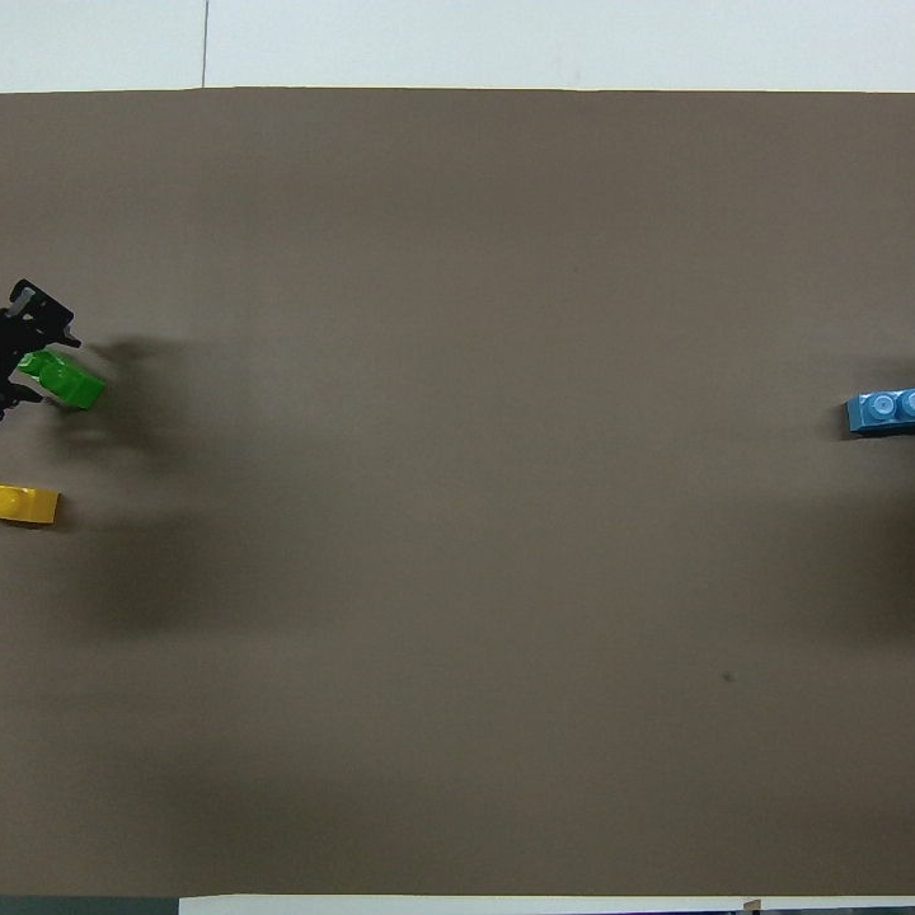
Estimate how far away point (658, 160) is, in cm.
89.0
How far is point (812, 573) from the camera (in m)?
0.85
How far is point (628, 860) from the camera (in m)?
0.81
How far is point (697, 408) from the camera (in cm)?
86.8
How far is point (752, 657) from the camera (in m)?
0.84
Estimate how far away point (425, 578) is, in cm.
84.4
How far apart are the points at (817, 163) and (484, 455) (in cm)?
45.2
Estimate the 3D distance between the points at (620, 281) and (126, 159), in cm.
51.9
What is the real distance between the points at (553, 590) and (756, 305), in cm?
34.9
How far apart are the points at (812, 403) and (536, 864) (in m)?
0.51
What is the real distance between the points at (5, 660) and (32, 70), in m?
0.61
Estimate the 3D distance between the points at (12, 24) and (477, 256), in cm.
55.6
